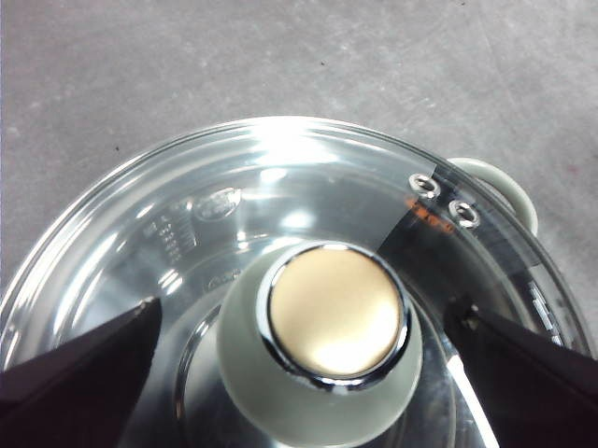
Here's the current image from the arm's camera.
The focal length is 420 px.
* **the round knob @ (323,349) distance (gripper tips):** 1.5 centimetres.
